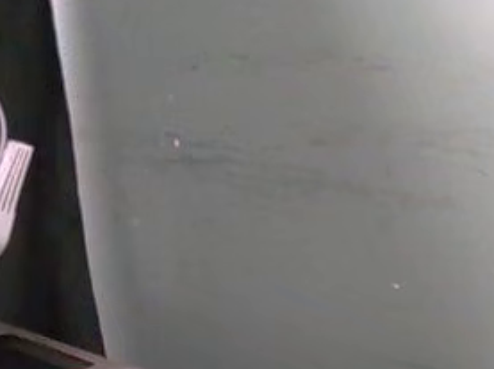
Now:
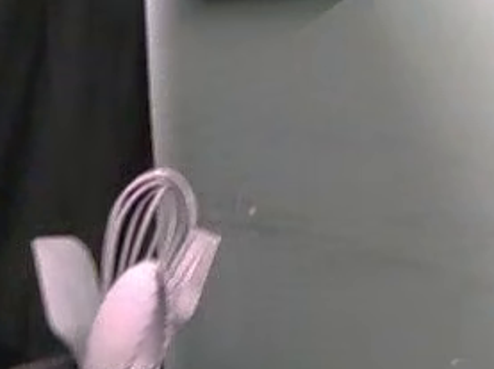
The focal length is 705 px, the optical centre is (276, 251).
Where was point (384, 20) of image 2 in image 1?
out of view
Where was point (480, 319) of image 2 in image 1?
[417, 240]
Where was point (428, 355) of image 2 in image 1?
[367, 282]
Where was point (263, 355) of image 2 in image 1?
[200, 296]
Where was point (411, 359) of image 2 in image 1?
[349, 288]
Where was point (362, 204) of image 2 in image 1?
[287, 125]
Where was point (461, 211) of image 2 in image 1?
[389, 124]
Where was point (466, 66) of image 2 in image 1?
out of view
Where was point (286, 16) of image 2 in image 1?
out of view
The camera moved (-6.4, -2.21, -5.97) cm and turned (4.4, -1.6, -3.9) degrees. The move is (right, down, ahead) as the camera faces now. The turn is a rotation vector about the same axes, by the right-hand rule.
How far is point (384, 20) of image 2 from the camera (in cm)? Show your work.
Match in image 1: out of view, so can't triangulate
Depth: about 81.2 cm
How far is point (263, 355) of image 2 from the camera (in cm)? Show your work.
Match in image 1: (200, 296)
Lens distortion: small
Without the rotation = (200, 296) rotated by (-4.4, 1.6, 3.9) degrees = (215, 346)
Shift in x = 215 - 263 = -48 px
Pixels from centre = 215 - 276 = -61 px
Depth = (focal length * move right - pixels from centre * move ahead) / shift = (705 * (-6.4) - (-61) * (-5.97)) / (-48) = (-4512 - 364.17) / (-48) = -4876.17 / (-48) = 101.6 cm
